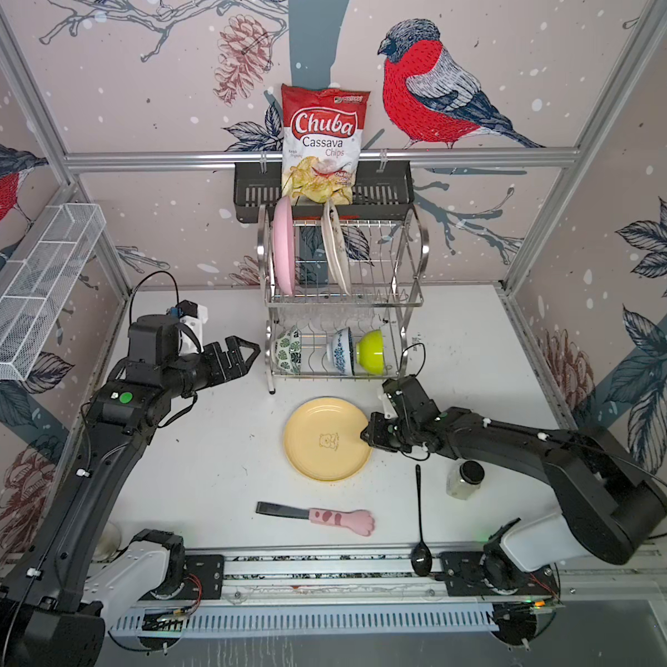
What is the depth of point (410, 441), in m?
0.754
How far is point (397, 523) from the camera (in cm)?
80.5
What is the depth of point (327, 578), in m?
0.755
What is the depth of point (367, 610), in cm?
72.2
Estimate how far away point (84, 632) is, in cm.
40.2
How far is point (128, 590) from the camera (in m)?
0.536
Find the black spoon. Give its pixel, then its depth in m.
(422, 562), 0.759 m
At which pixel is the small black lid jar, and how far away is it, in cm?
(456, 487), 79.6 cm
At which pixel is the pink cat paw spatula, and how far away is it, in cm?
(358, 521), 79.4 cm
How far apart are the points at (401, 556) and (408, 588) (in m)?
0.054
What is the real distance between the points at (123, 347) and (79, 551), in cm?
76.1
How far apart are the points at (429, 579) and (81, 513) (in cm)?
64.3
